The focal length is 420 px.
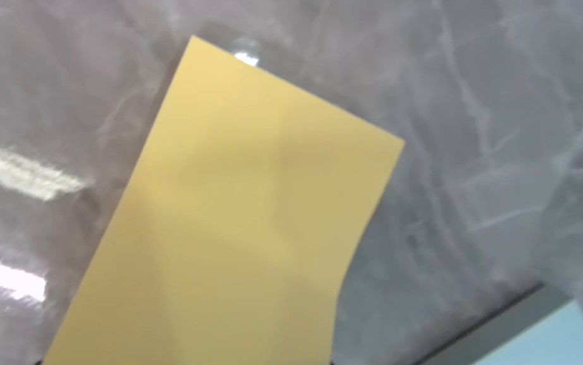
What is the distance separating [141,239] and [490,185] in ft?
0.301

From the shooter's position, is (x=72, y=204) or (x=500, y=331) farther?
(x=500, y=331)

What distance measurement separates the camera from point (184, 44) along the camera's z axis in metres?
0.095

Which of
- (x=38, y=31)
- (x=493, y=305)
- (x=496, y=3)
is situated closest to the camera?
(x=38, y=31)

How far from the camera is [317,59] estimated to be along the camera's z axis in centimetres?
10.5

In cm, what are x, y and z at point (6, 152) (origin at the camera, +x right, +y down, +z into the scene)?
(-6.7, -0.6, 8.7)

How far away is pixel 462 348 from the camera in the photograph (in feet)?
0.436

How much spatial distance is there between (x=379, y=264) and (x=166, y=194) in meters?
0.062

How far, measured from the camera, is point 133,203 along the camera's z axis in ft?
0.281

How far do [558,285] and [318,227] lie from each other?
3.12 inches

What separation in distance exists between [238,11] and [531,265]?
102 millimetres

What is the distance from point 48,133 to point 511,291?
0.423 ft

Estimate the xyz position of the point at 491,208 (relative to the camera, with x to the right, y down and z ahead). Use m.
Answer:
(0.050, 0.005, 0.129)

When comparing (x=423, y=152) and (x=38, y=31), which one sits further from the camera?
(x=423, y=152)

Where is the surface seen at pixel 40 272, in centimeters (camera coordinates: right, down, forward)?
(-6.2, 2.1, 9.6)

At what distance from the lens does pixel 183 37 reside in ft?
0.309

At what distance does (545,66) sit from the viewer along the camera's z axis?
0.407 ft

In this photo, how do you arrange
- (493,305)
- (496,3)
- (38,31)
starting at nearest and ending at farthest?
(38,31) → (496,3) → (493,305)

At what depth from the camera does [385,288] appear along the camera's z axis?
0.126 meters

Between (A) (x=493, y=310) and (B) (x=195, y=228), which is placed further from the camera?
(A) (x=493, y=310)

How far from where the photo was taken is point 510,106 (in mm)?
124

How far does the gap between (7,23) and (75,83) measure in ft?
0.064

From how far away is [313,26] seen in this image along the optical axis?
103mm
